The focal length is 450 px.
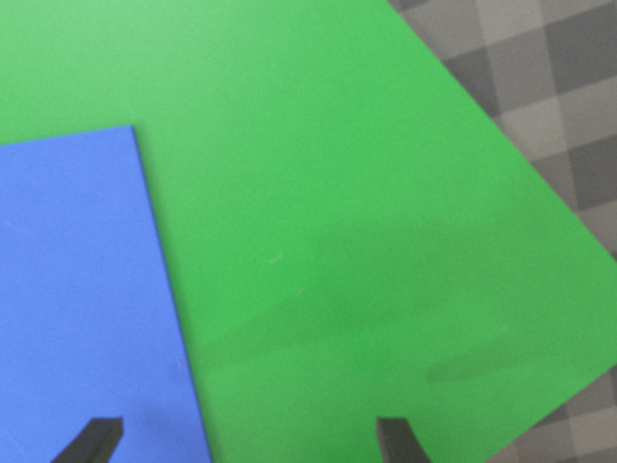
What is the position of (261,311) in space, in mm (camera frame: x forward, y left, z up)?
(116, 12, -21)

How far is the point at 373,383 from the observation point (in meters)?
0.122

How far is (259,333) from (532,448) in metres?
0.084

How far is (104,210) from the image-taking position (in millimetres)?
107

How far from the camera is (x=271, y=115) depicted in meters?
0.104

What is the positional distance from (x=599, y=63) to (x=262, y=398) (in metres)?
0.115

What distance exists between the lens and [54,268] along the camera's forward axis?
0.364ft

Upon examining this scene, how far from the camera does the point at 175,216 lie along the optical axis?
0.361ft

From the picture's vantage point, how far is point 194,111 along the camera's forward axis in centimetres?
10.4

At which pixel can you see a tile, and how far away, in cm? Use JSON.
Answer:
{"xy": [32, 306], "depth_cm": 11.3}

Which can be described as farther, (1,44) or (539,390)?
(539,390)

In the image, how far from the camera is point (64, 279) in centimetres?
11.2

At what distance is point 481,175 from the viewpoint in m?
0.108

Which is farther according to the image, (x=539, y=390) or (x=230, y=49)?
(x=539, y=390)

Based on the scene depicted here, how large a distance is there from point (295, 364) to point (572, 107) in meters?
0.092

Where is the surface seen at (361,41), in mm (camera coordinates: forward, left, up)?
(100, -12, 42)

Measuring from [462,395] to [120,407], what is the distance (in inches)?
3.61
